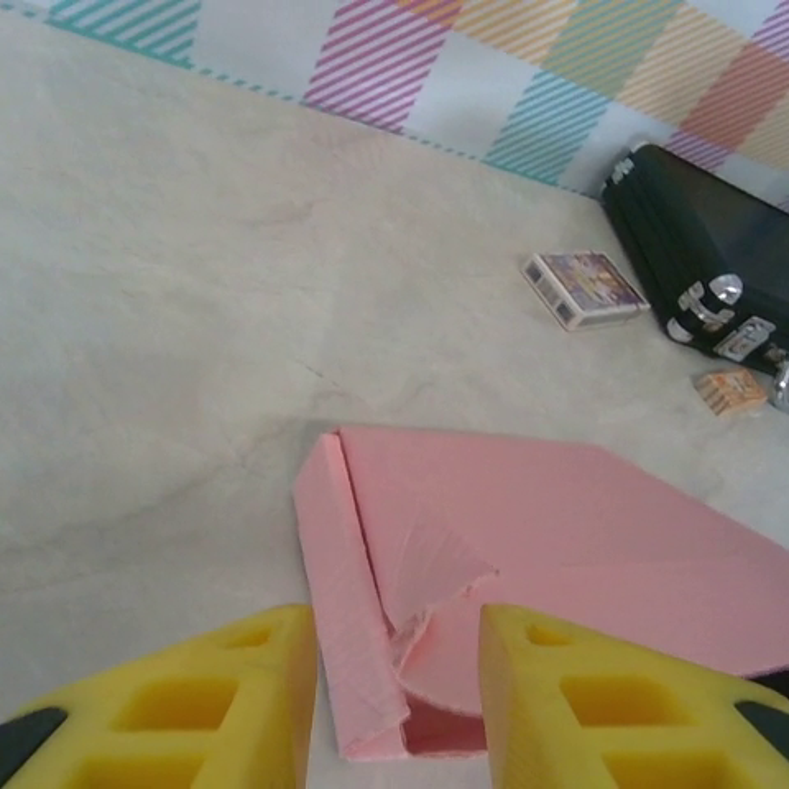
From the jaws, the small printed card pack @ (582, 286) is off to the right as seen in the photo.
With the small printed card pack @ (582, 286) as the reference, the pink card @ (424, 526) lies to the left in the picture.
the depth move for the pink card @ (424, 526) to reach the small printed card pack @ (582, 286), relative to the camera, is farther
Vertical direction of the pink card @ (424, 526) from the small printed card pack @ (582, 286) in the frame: down
